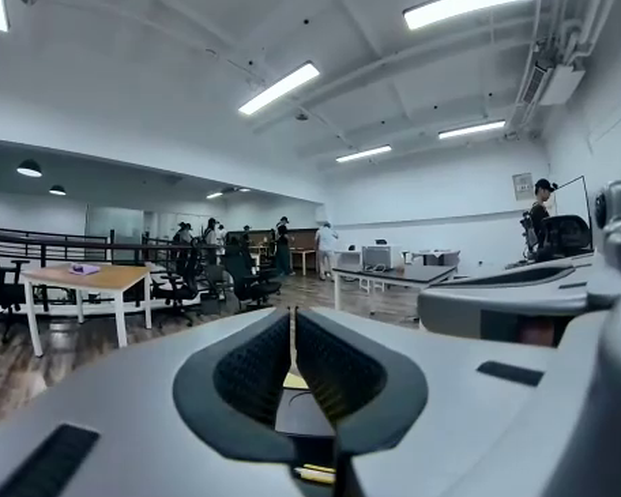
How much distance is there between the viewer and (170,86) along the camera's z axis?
6.948 feet

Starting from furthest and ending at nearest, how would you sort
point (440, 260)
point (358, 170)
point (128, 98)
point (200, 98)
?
point (358, 170) → point (440, 260) → point (200, 98) → point (128, 98)

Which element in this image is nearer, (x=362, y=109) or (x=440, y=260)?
(x=362, y=109)

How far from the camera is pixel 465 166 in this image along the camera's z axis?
3.875m

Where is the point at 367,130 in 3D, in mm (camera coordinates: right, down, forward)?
(1236, -2432, 3796)

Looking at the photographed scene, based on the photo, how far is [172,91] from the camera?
7.106ft

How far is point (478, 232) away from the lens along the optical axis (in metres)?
3.956

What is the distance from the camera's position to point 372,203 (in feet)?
16.866

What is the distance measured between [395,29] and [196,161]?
336.3 cm

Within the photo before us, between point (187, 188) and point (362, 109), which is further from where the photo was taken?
point (187, 188)

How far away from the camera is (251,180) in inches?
145.68

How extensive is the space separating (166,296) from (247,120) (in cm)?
335.8

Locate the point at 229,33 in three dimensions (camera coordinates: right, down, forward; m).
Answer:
(-0.931, -2.524, 1.507)

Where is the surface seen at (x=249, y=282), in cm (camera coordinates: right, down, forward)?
(-83.7, 49.2, 282.6)

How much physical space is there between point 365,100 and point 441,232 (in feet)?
10.961

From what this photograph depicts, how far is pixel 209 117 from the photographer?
2.796 meters

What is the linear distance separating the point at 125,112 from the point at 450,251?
6208mm

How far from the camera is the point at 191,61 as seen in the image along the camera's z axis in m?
1.776

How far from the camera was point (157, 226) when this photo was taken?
4461 millimetres

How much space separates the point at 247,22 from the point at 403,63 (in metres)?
2.050

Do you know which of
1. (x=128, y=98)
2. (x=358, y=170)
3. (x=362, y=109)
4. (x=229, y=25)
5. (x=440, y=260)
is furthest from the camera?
(x=358, y=170)

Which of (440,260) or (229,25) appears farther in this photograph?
(440,260)

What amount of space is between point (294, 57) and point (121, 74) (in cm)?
249.7
